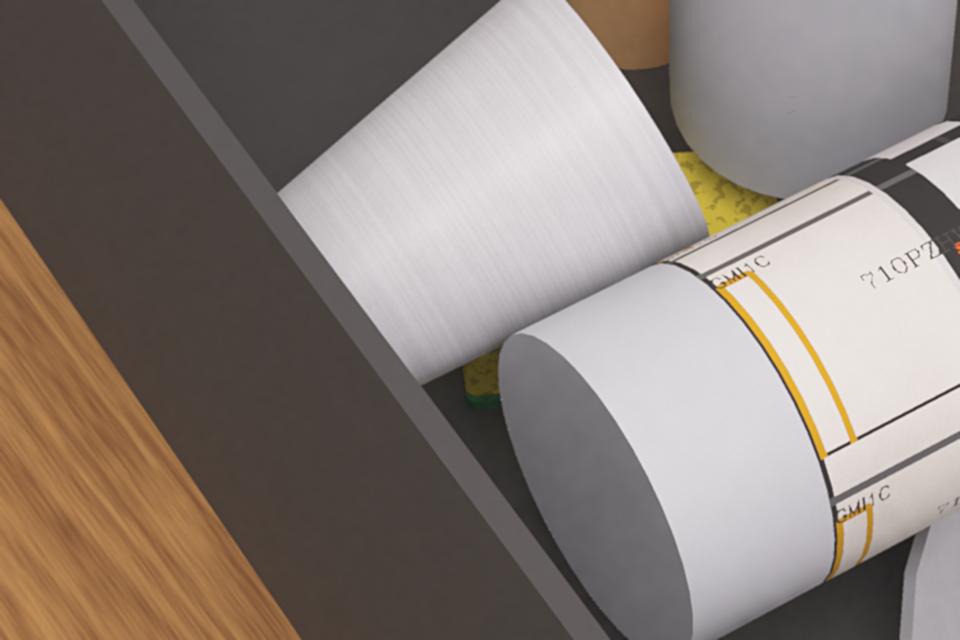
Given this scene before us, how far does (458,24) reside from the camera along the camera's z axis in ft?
3.48

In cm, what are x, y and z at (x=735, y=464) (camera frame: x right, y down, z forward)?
(5.9, 3.3, 81.7)

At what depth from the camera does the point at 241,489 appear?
0.92 m

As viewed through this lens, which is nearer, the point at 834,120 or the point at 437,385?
the point at 834,120

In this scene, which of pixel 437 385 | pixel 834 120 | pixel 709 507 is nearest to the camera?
pixel 709 507

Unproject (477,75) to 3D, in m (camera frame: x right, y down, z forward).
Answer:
(-0.001, -0.059, 0.856)

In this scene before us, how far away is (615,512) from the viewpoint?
842 millimetres

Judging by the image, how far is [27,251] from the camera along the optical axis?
1.01 meters

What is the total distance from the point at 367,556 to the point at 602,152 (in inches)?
4.40

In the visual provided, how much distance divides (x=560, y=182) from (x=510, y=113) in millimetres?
21

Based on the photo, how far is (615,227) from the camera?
33.64 inches

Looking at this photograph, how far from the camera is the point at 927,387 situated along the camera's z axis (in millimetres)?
833

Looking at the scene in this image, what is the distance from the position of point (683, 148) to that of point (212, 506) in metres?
0.18

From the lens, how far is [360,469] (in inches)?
32.14

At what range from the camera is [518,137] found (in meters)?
0.85

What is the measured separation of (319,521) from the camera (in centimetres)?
86.7

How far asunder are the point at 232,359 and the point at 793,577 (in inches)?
5.89

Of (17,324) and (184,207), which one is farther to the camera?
(17,324)

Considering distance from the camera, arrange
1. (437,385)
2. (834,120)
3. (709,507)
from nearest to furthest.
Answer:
(709,507) < (834,120) < (437,385)

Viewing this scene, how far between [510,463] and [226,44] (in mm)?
175

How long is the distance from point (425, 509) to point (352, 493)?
49 mm

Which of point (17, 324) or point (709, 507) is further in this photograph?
point (17, 324)

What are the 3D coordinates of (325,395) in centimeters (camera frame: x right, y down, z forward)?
(-3.6, 1.7, 81.6)
